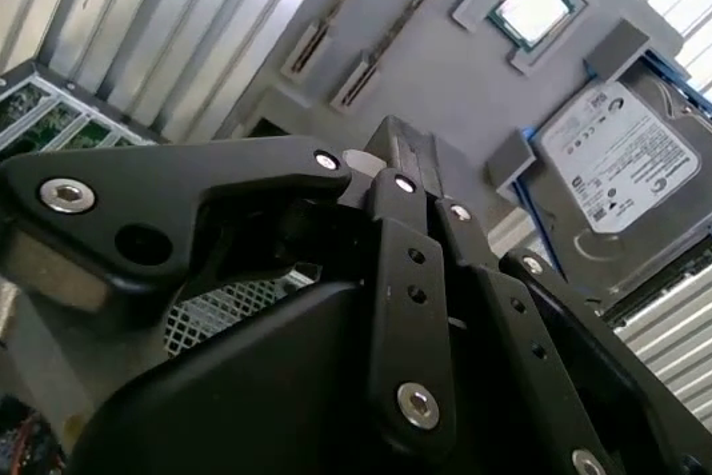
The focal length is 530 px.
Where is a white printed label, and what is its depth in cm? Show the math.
Location: (619, 160)
Opposite edges: (570, 190), (657, 117)
Span in pixels = √((657 - 570)² + (190 - 117)²) = 114 px
Real span ≈ 5.8 cm
Depth = focal length × real span / span in pixels = 530 × 5.8 / 114 = 27.0 cm
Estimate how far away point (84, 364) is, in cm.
6.1
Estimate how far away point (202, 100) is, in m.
0.35
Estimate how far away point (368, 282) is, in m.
0.09
